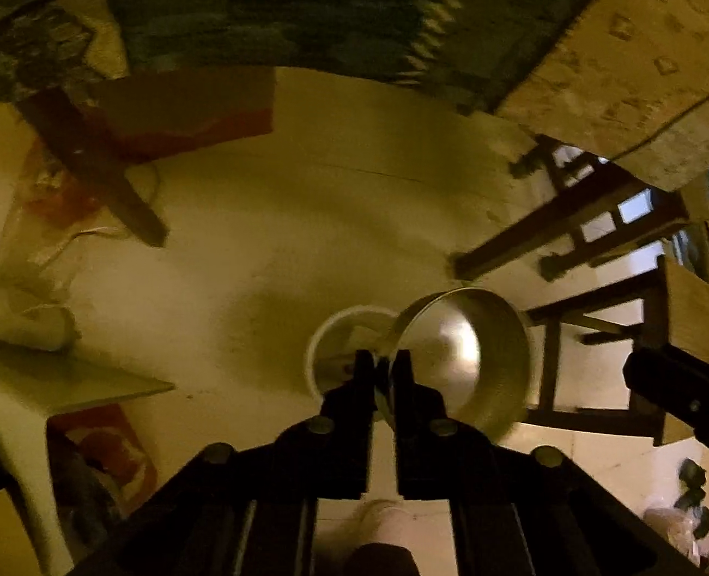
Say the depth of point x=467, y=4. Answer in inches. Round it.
Roughly 5 in

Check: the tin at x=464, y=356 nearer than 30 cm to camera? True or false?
True

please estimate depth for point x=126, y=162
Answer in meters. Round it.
Roughly 0.62 m

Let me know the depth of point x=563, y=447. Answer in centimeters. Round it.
Roughly 69 cm

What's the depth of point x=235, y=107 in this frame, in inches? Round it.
Roughly 24 in

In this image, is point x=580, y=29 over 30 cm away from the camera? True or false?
False

